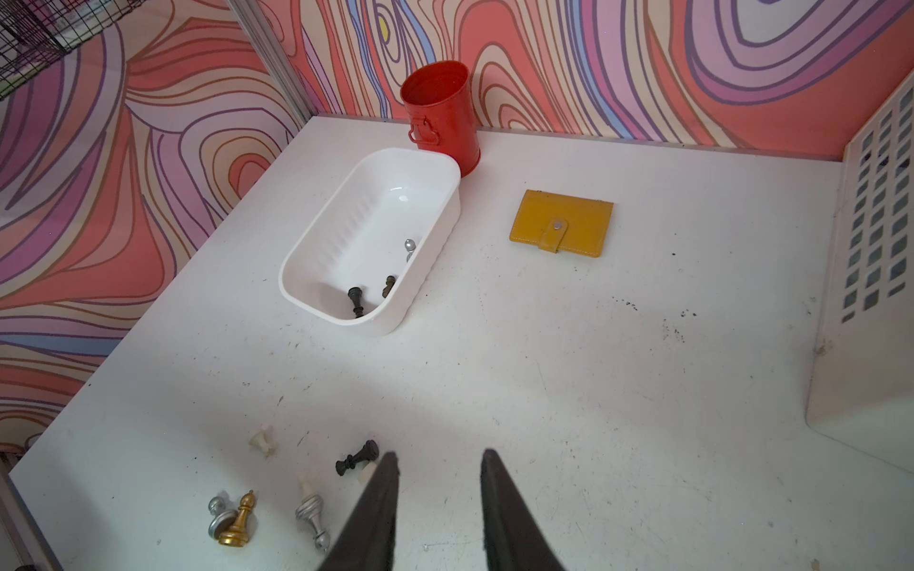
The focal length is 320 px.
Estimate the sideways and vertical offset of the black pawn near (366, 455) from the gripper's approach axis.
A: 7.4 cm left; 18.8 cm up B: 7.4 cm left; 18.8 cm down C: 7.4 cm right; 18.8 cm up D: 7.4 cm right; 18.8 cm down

B: 7.4 cm left; 18.8 cm down

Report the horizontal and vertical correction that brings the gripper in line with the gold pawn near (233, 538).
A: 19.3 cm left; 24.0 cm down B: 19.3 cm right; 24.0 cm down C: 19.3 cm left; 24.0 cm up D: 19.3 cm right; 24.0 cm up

A: 19.3 cm left; 24.0 cm down

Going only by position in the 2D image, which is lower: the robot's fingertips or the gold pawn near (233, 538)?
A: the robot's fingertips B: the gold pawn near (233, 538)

B: the gold pawn near (233, 538)

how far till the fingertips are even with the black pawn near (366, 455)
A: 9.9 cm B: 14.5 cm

B: 14.5 cm

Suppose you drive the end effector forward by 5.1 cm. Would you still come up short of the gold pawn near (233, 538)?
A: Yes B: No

A: Yes

